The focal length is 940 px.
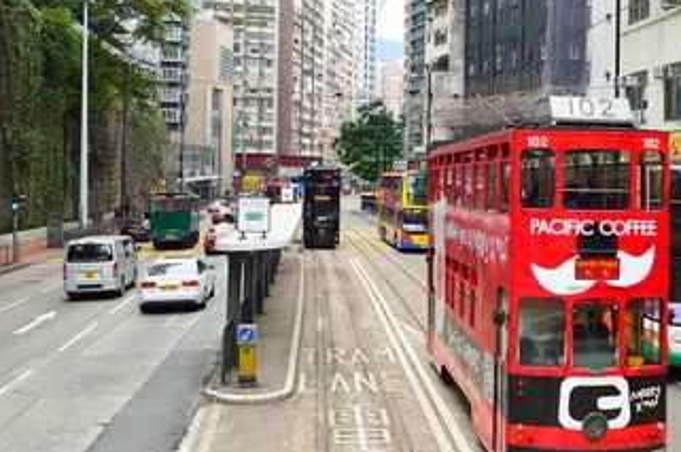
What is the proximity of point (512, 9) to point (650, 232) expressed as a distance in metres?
61.3

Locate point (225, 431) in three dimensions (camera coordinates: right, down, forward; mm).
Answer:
(-1620, 2926, 13740)

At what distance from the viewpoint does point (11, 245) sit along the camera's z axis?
1760 inches

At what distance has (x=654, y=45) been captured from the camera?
28.1 m

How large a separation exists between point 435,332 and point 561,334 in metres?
7.16

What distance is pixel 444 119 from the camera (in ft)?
255

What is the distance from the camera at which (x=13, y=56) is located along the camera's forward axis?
155ft

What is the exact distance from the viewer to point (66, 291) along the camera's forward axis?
29167mm

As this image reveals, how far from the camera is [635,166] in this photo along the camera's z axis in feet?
32.9

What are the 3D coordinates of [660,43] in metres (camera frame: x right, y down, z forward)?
(9.62, -5.47, 27.57)

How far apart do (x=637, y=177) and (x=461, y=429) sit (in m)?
5.25

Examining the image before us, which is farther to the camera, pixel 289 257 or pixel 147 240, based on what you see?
pixel 147 240

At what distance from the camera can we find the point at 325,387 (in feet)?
54.8

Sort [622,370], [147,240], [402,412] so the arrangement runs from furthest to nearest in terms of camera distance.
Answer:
[147,240], [402,412], [622,370]

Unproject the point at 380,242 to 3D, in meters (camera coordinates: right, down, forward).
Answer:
(2.35, 0.96, 54.23)

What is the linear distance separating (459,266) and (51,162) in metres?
45.3

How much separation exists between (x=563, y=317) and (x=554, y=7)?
181ft

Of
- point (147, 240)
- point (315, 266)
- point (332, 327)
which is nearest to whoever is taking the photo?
point (332, 327)

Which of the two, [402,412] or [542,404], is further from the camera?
[402,412]

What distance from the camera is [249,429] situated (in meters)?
13.9

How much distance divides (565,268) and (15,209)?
35.8 metres

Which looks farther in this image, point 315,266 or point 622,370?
point 315,266

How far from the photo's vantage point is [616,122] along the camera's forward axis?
1059 centimetres
